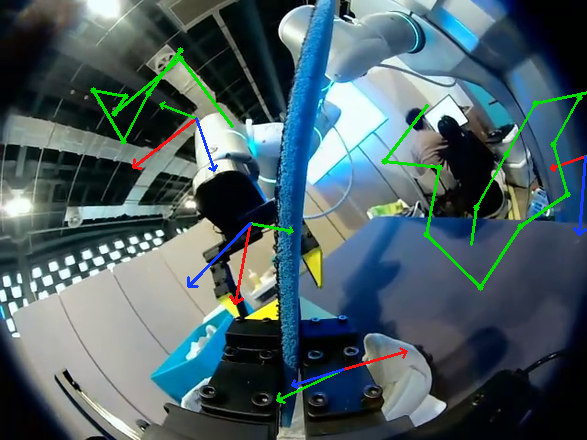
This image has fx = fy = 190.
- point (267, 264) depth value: 2.5 metres.
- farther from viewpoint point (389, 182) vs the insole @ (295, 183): Point (389, 182).
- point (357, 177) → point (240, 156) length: 2.0 metres.
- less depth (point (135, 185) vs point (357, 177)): Point (357, 177).
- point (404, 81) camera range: 1.6 metres.
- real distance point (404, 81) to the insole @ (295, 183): 2.8 metres.
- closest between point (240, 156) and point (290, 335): Point (290, 335).
